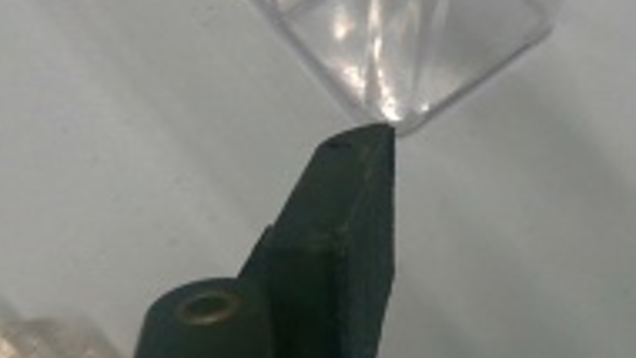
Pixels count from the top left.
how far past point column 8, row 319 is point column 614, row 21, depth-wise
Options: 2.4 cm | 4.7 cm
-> 2.4 cm
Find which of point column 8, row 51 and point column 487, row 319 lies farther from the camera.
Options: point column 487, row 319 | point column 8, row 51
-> point column 8, row 51
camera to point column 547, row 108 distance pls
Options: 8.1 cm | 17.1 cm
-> 17.1 cm
